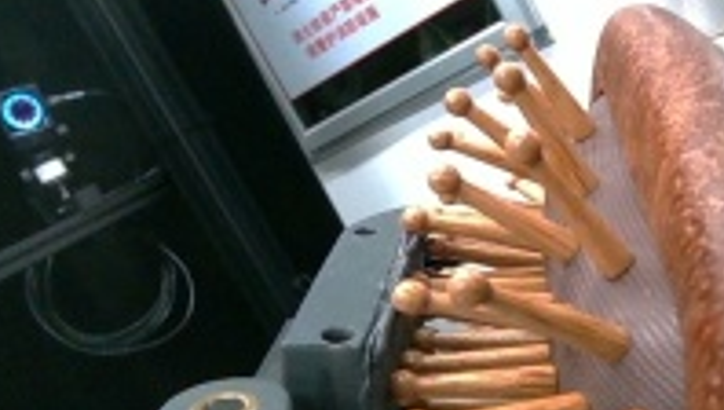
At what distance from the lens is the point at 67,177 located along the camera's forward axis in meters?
1.446

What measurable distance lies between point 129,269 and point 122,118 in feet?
0.871

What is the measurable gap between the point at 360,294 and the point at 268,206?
1.468 m

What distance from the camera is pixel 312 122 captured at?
5.554 feet

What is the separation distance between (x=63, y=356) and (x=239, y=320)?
29.9 centimetres

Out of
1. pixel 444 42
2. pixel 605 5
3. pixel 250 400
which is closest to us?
pixel 250 400

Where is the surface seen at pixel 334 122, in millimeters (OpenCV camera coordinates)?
(-48, -166, 1653)

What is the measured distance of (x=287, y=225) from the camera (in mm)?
1546

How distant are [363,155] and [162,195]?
39.3 centimetres

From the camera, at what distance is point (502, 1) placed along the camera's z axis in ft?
4.397

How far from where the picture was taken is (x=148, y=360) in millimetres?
1483

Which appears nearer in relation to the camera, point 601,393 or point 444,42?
point 601,393

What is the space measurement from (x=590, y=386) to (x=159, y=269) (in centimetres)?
150.0

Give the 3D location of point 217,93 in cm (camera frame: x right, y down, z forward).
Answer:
(-25.2, -20.2, 152.4)

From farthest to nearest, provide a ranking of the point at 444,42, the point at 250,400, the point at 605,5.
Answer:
the point at 444,42, the point at 605,5, the point at 250,400

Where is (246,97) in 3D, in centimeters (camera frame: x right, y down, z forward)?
(-20.1, -19.6, 152.3)

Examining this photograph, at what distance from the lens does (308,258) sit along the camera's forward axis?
1546 mm

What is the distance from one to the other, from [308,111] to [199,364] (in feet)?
1.780

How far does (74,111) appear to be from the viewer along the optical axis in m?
1.461

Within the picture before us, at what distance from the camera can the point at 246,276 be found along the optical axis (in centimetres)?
153.4

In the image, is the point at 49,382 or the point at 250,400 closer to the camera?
the point at 250,400

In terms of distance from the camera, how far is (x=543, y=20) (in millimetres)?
1326
